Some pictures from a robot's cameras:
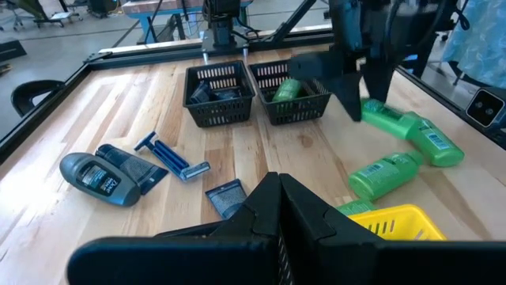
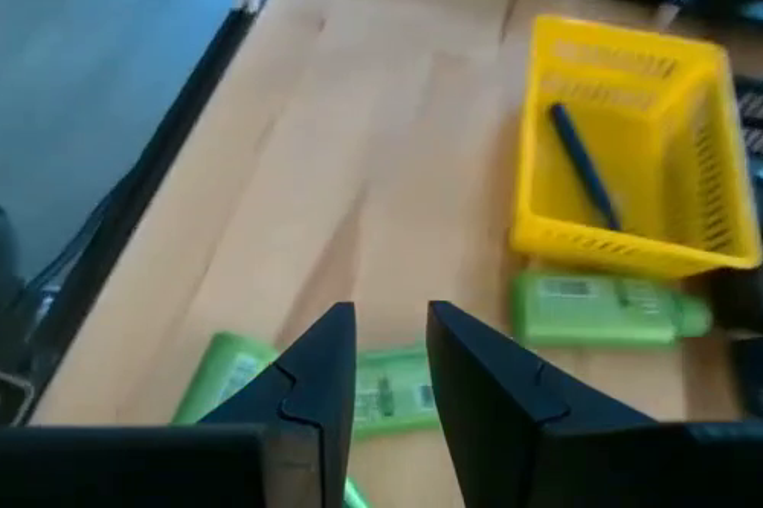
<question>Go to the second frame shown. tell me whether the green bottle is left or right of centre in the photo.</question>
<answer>Right.</answer>
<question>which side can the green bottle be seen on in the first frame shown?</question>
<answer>Right.</answer>
